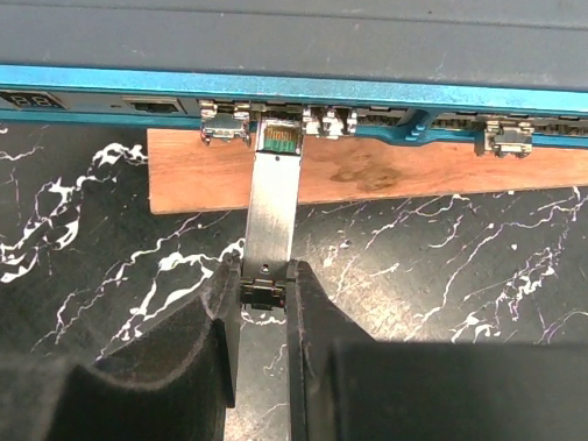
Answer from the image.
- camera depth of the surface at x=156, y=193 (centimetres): 41.4
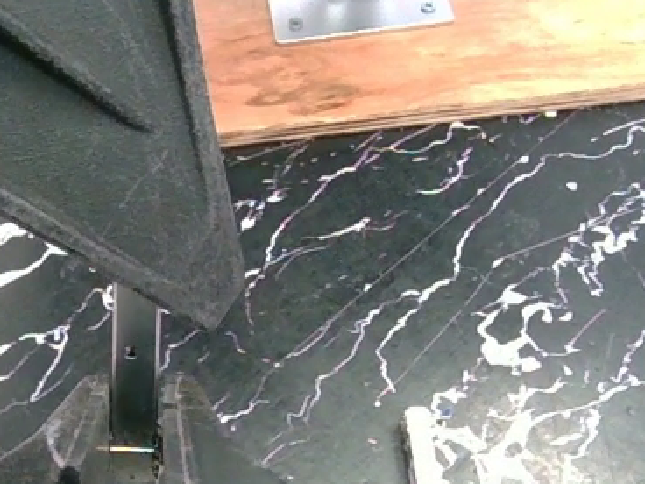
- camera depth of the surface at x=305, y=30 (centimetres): 44.5
